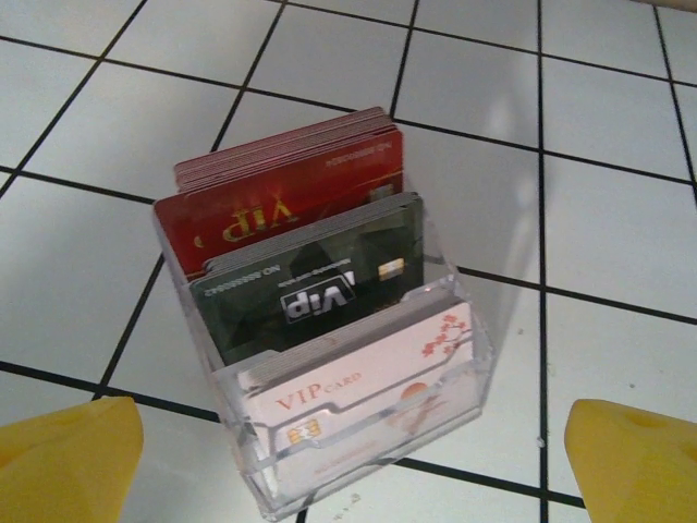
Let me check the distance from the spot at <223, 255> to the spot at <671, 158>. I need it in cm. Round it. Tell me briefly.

Somewhere around 30 cm.

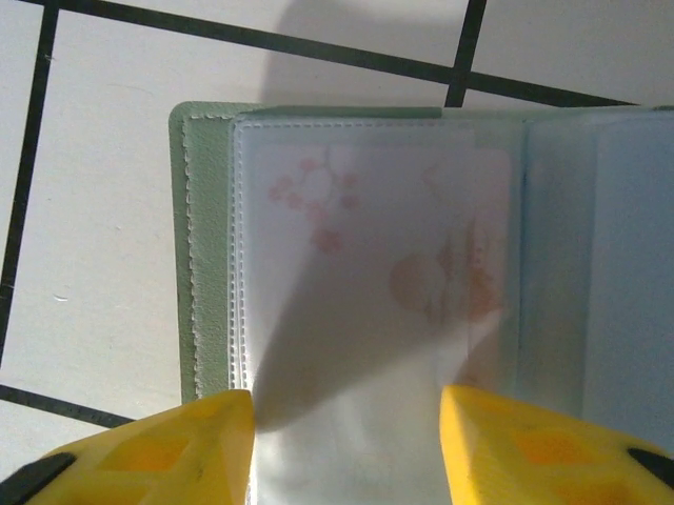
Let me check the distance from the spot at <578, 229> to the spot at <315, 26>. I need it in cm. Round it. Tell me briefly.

Somewhere around 7 cm.

